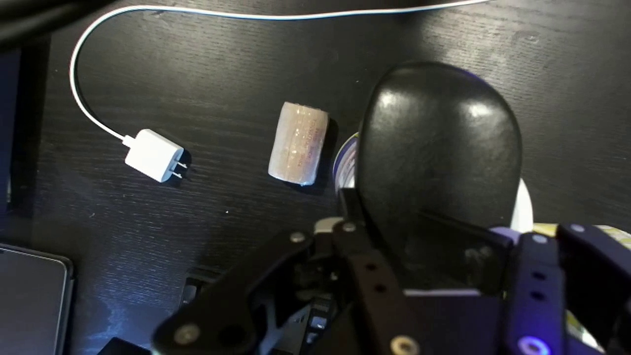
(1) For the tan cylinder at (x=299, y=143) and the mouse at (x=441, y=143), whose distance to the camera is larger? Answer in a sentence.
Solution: As for the tan cylinder at (x=299, y=143) and the mouse at (x=441, y=143), the farther away is the tan cylinder.
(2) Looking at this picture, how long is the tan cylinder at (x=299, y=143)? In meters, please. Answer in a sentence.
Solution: The real-world length of the tan cylinder at (x=299, y=143) comes to approximately 0.077 meters.
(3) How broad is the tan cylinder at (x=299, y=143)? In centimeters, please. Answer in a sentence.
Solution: Width-wise, the tan cylinder at (x=299, y=143) comes in at 5.0 centimeters.
